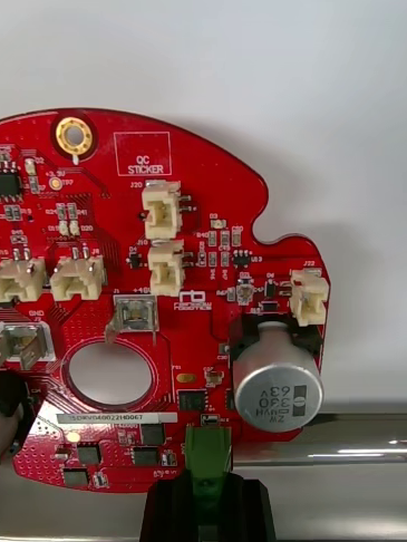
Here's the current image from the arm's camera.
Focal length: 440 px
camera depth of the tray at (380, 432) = 13 cm
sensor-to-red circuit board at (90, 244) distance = 10 cm
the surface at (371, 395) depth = 13 cm
